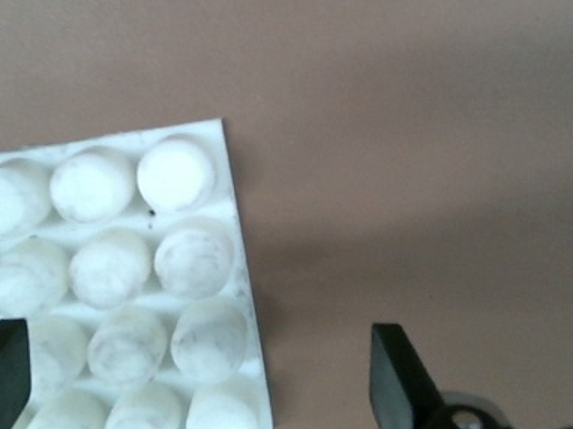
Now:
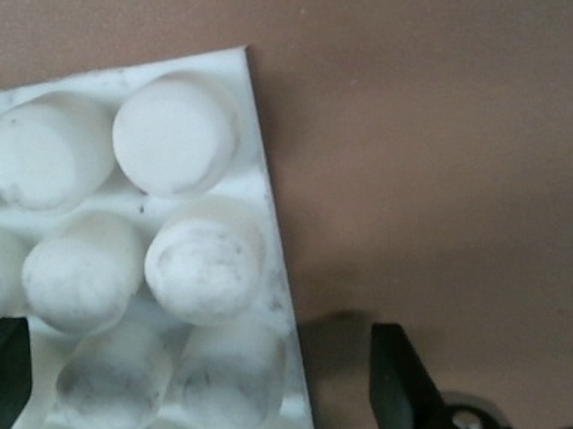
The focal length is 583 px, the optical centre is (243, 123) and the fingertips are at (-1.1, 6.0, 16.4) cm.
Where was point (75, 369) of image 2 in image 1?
[104, 335]
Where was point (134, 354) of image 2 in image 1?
[144, 324]
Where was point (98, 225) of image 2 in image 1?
[120, 237]
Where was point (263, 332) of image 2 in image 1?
[231, 309]
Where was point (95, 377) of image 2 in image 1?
[117, 340]
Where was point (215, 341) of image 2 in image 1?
[200, 312]
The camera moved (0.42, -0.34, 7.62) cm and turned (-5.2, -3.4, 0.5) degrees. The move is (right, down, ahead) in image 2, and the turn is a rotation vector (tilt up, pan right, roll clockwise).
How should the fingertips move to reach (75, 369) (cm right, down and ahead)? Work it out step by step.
Match in image 1: (104, 335)
Lens distortion: small
Without the rotation = (104, 335) rotated by (5.2, 3.4, -0.5) degrees = (145, 276)
Shift in y = 276 − 369 = -93 px
Pixels from centre = 276 − 123 = 153 px
Depth = (focal length × move down − pixels from centre × move ahead) ÷ shift = (583 × (-0.34) − 153 × 7.62) ÷ (-93) = (-198.22 − 1165.86) ÷ (-93) = -1364.08 ÷ (-93) = 14.7 cm
Right of the camera = (x − centre x) × depth ÷ focal length = (75 − 243) × 14.7 ÷ 583 = -4.2 cm
Down from the camera = (y − centre y) × depth ÷ focal length = (369 − 123) × 14.7 ÷ 583 = 6.2 cm
Offset = (right, down, depth) − fingertips = (-4.2, 6.2, 14.7) − (-1.1, 6.0, 16.4) = (-3.1, 0.2, -1.7) cm
Between the fingers? maybe
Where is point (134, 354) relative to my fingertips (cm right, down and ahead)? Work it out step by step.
Match in image 1: (144, 324)
Lens distortion: small
Without the rotation = (144, 324) rotated by (5.2, 3.4, -0.5) degrees = (183, 266)
Shift in y = 266 − 354 = -88 px
Pixels from centre = 266 − 123 = 143 px
Depth = (focal length × move down − pixels from centre × move ahead) ÷ shift = (583 × (-0.34) − 143 × 7.62) ÷ (-88) = (-198.22 − 1089.66) ÷ (-88) = -1287.88 ÷ (-88) = 14.6 cm
Right of the camera = (x − centre x) × depth ÷ focal length = (134 − 243) × 14.6 ÷ 583 = -2.7 cm
Down from the camera = (y − centre y) × depth ÷ focal length = (354 − 123) × 14.6 ÷ 583 = 5.8 cm
Offset = (right, down, depth) − fingertips = (-2.7, 5.8, 14.6) − (-1.1, 6.0, 16.4) = (-1.6, -0.2, -1.8) cm
Between the fingers? yes
